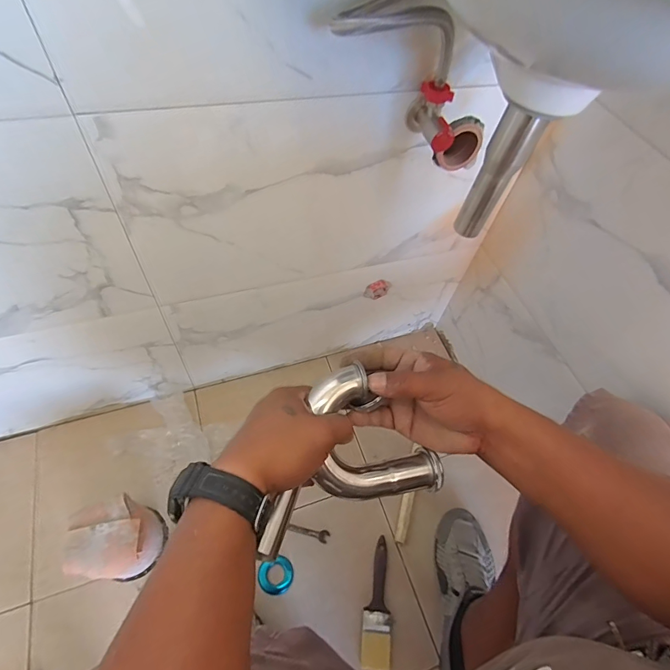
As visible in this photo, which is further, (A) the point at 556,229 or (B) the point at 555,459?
(A) the point at 556,229

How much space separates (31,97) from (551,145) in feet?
2.079

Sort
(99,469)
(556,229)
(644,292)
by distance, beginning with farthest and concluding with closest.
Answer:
(99,469) → (556,229) → (644,292)

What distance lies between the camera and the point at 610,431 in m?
0.480

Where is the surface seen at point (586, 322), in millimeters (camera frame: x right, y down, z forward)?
(382, -20, 608)

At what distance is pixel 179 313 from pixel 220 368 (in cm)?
20.8

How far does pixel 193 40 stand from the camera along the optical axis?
1.181 feet

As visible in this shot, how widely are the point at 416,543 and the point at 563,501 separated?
1.623ft

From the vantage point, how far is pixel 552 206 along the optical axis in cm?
60.8

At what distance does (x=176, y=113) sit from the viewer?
40.6 cm

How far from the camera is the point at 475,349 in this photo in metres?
0.876

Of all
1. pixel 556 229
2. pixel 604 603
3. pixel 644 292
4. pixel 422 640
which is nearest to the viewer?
pixel 604 603

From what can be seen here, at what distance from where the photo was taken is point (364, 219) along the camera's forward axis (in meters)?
0.646

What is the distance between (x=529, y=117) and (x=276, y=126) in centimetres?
26.0

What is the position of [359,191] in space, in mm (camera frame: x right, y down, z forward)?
(37, -218, 606)

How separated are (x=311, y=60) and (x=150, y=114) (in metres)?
0.170

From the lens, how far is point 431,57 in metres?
0.441

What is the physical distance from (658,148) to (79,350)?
84.3 cm

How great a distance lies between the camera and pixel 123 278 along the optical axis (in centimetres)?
55.9

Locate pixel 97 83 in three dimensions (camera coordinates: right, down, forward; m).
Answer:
(-0.216, -0.229, 0.364)

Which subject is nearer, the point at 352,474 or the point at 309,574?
the point at 352,474

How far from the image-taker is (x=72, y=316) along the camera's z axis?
1.931 ft

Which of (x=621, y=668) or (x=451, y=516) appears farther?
(x=451, y=516)
